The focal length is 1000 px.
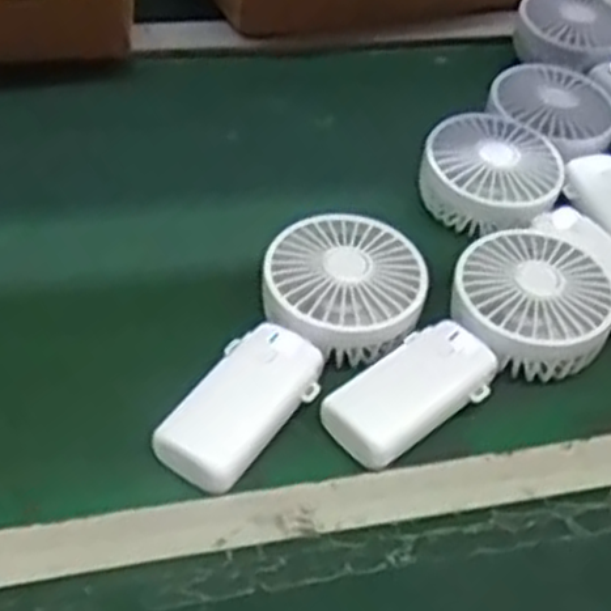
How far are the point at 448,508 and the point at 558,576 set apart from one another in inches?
2.26

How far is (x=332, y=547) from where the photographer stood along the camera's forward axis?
0.45 m

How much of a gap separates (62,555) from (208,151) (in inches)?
12.53

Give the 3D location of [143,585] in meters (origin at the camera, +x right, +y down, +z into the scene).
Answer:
(-0.069, 0.118, 0.429)

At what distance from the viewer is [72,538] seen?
44.5cm

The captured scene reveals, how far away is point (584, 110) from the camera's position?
2.221ft

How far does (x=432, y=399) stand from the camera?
19.99 inches

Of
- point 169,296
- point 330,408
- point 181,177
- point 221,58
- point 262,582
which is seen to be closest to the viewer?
point 262,582

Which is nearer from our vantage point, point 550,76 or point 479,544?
point 479,544

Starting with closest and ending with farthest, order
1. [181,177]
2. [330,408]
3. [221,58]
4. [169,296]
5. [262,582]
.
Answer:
1. [262,582]
2. [330,408]
3. [169,296]
4. [181,177]
5. [221,58]

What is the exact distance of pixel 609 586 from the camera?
0.45 metres

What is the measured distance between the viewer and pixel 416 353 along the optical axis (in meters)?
0.52

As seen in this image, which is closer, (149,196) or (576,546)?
(576,546)

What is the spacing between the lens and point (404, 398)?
1.653ft

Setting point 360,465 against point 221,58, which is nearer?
point 360,465

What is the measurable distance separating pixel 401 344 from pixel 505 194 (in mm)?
141

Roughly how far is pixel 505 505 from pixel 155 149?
332mm

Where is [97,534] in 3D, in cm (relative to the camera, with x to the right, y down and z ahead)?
(-9.2, 10.1, 44.8)

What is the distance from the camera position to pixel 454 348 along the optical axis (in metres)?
0.52

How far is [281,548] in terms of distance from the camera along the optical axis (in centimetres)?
44.8

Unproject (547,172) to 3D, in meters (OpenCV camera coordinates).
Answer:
(0.152, -0.084, 0.628)

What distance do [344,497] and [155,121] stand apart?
31.9 centimetres

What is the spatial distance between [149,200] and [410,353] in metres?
0.21
